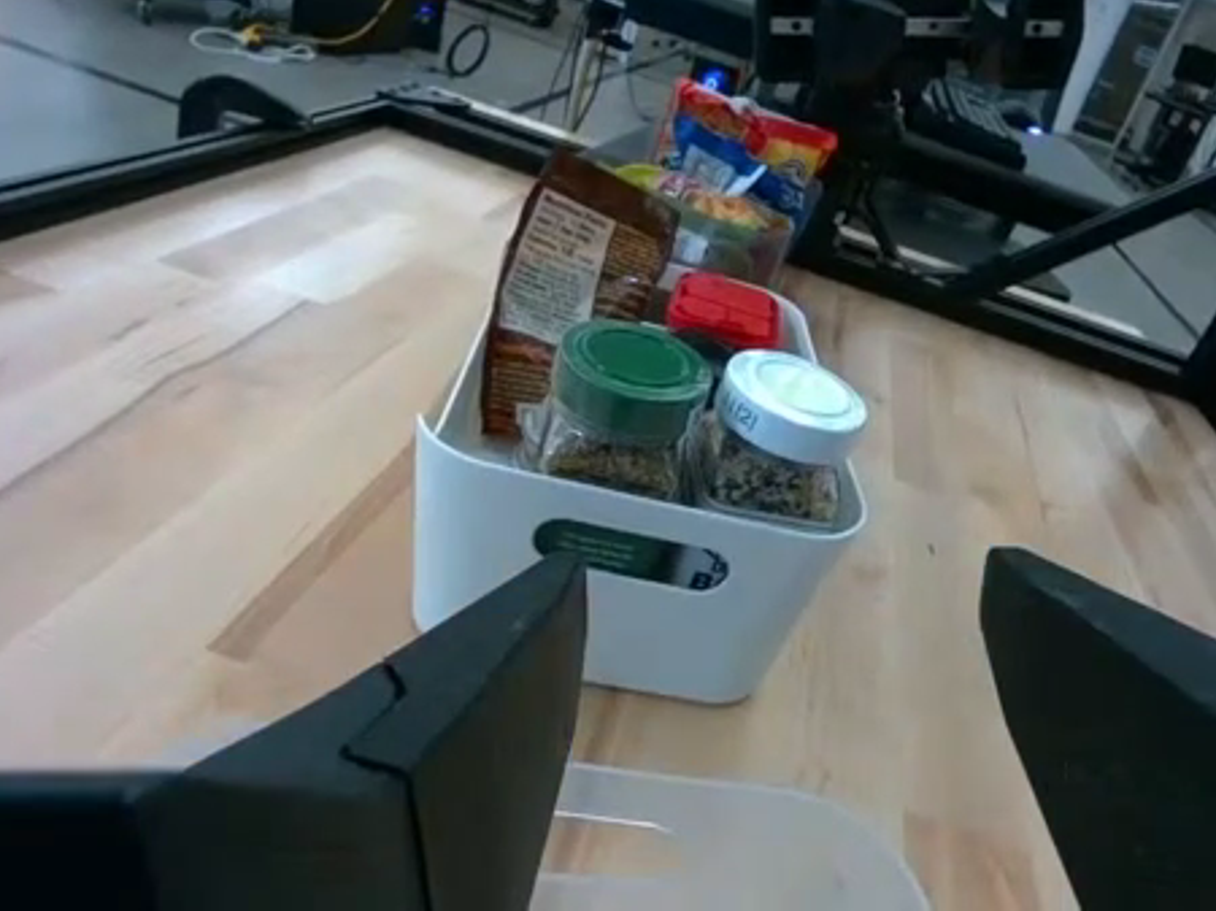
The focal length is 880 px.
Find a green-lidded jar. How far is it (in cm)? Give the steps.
Position in the image: (628, 396)
Opposite edges: (551, 389), (690, 420)
Span in pixels = sqrt((690 - 551)^2 + (420 - 389)^2) = 142 px
True span: about 3.8 cm
Distance = focal length * true span / span in pixels = 880 * 3.8 / 142 = 23.5 cm
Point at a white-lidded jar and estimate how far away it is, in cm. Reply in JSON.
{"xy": [776, 436], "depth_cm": 24.5}
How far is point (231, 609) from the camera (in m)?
0.271
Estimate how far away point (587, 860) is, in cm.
23.5
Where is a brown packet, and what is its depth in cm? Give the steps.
Position in the image: (590, 239)
Opposite edges: (502, 437), (620, 179)
Span in pixels = sqrt((620 - 502)^2 + (437 - 179)^2) = 284 px
True span: about 12.2 cm
Distance = focal length * true span / span in pixels = 880 * 12.2 / 284 = 37.8 cm
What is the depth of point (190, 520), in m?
0.297
